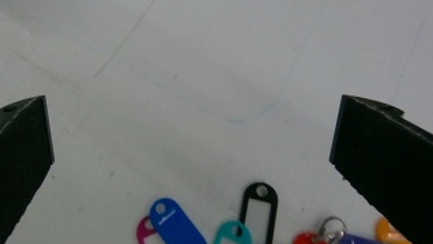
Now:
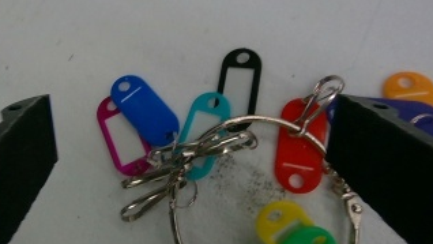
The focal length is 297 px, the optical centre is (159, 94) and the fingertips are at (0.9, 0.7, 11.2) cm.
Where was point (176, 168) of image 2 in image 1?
out of view
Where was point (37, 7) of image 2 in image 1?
[81, 120]
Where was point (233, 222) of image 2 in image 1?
out of view
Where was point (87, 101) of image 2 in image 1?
[128, 219]
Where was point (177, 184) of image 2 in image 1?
out of view
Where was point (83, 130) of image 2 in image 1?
out of view
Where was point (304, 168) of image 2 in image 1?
out of view
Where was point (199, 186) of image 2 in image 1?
out of view
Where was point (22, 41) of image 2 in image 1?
[67, 153]
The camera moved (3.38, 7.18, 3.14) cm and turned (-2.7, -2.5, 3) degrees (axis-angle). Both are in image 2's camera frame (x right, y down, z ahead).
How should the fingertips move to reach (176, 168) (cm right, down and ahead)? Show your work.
Match in image 1: out of view, so can't triangulate
Depth by eye ≈ 14.6 cm
Right of the camera = (x - centre x) * depth / focal length = (176 - 159) * 14.6 / 297 = 0.8 cm
Down from the camera = (y - centre y) * depth / focal length = (168 - 94) * 14.6 / 297 = 3.6 cm
Offset = (right, down, depth) - fingertips = (0.8, 3.6, 14.6) - (0.9, 0.7, 11.2) = (-0.1, 2.9, 3.4) cm
Would the fingertips close on that exact spot? no
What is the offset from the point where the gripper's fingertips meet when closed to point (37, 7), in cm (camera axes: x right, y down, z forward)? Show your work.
Match in image 1: (81, 120)
Lens distortion: small
Without the rotation = (81, 120) rotated by (2.7, 2.5, -3) degrees = (96, 109)
Parallax in y = 109 - 7 = 102 px
Pixels from centre = 109 - 94 = 15 px
Depth = (focal length * move down - pixels from centre * move ahead) / parallax = (297 * 7.18 - 15 * 3.14) / 102 = (2132.46 - 47.1) / 102 = 2085.36 / 102 = 20.4 cm
Right of the camera = (x - centre x) * depth / focal length = (37 - 159) * 20.4 / 297 = -8.4 cm
Down from the camera = (y - centre y) * depth / focal length = (7 - 94) * 20.4 / 297 = -6.0 cm
Offset = (right, down, depth) - fingertips = (-8.4, -6.0, 20.4) - (0.9, 0.7, 11.2) = (-9.3, -6.7, 9.2) cm
Would the fingertips close on that exact spot? no
